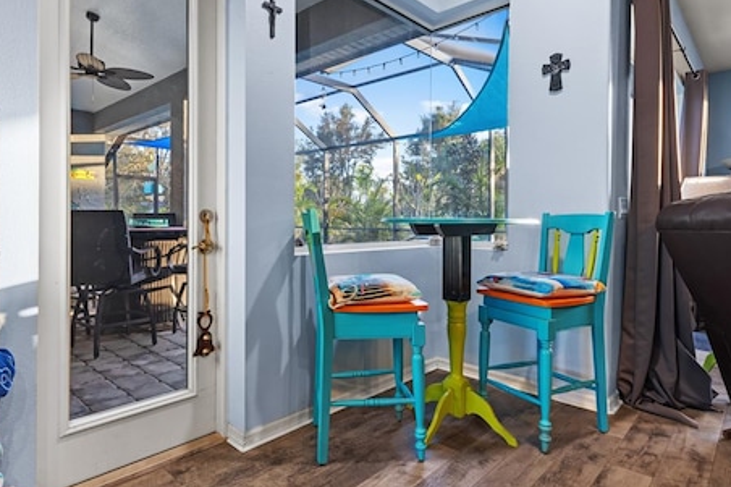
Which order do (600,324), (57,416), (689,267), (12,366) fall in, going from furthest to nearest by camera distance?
1. (600,324)
2. (689,267)
3. (57,416)
4. (12,366)

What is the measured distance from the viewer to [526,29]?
2728 mm

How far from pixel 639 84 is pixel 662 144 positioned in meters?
0.36

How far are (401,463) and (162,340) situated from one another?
1136mm

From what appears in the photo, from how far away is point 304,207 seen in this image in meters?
2.38

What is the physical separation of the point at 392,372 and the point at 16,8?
2.19 metres

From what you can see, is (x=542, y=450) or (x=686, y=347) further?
(x=686, y=347)

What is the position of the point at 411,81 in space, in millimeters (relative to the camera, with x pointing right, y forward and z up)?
(303, 3116, 1101)

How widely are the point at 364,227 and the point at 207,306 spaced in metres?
1.12

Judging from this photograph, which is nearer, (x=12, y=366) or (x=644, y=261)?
(x=12, y=366)

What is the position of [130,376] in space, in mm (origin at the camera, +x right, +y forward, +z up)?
(-964, 1770, -542)

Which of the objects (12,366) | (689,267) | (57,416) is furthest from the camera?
(689,267)

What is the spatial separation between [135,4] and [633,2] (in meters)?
2.57

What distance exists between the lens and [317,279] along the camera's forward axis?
6.08 ft

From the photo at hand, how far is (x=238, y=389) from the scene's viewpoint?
1968mm

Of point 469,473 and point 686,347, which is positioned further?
point 686,347

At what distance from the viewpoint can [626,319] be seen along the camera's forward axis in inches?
104

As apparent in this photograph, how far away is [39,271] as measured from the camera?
4.91ft

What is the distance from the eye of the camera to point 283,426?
2.08 metres

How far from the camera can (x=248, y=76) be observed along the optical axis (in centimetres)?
194

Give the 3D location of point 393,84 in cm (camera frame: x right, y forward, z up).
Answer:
(18, 300, 104)

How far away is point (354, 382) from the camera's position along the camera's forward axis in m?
2.53

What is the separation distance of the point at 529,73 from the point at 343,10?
1152mm
